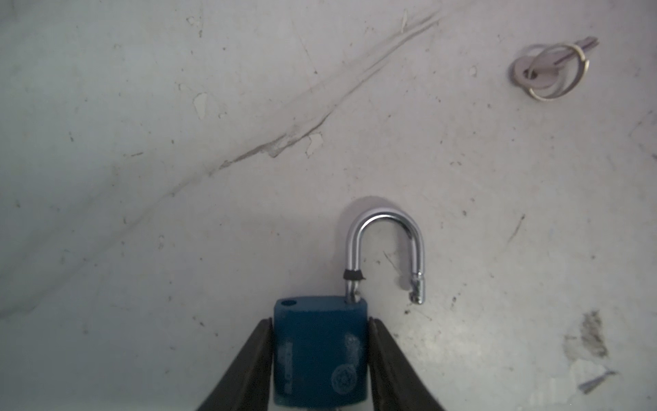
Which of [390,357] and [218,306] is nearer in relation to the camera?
[390,357]

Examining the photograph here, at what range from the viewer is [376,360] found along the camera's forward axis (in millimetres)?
84

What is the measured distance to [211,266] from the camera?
10.5 centimetres

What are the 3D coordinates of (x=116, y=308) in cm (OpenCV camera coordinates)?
(-9.4, 4.6, 10.6)

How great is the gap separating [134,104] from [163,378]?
0.388 ft

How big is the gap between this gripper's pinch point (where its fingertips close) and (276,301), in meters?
0.022

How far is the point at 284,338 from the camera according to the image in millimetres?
89

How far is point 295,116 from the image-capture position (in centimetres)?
10.5

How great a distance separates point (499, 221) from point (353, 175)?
66mm

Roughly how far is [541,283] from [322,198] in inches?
3.91

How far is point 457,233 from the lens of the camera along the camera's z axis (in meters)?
0.101

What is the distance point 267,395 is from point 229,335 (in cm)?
2.9

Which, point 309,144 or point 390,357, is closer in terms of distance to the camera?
point 390,357

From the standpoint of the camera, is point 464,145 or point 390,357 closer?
point 390,357

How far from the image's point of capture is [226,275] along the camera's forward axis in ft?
0.342

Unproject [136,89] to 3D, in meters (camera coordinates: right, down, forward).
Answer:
(-0.088, -0.050, 0.109)

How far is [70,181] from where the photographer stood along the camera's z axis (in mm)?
109

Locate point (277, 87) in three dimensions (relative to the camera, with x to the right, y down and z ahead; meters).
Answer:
(-0.021, -0.049, 0.106)

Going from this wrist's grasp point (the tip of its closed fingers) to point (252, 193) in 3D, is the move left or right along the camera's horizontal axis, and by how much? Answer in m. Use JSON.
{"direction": "left", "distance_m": 0.031}

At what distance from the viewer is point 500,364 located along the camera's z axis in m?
0.098

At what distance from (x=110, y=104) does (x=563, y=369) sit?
0.229 m

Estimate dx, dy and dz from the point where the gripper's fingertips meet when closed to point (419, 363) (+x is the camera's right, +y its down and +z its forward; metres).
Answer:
(0.042, 0.014, 0.005)

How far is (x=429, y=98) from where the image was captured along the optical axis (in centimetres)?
10.3

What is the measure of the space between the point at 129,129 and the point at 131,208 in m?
0.035

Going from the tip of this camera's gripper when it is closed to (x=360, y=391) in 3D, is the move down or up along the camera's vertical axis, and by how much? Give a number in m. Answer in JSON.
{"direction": "down", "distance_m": 0.017}
